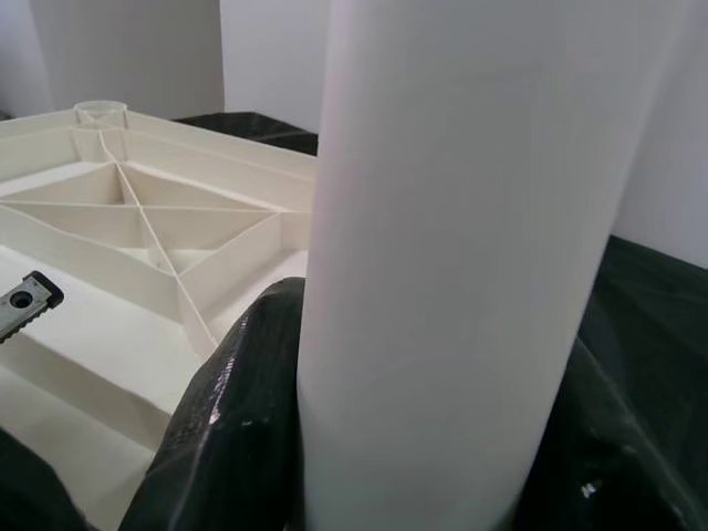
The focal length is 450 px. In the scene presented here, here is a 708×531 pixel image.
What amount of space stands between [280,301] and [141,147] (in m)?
0.468

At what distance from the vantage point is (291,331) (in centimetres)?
6.4

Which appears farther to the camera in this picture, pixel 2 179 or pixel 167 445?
pixel 2 179

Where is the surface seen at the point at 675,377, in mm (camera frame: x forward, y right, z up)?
(314, 227, -81)

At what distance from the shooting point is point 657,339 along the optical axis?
35.5cm

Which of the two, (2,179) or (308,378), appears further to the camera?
(2,179)

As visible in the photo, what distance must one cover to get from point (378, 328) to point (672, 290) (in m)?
0.445

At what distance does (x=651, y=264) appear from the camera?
412 millimetres

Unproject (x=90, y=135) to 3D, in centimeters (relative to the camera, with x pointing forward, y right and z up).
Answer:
(48.9, -29.1, 14.0)

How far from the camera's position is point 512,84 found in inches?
1.95

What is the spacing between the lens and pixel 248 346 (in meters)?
0.062

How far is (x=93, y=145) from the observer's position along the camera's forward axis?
0.489 m

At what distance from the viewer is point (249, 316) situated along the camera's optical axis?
0.067 metres

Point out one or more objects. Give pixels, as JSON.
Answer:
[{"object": "leg", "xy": [465, 253]}]

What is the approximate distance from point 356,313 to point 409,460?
0.019 metres

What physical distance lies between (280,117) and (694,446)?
0.597 meters

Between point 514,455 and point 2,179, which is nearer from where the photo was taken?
point 514,455

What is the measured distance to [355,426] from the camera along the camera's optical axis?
5.5 centimetres
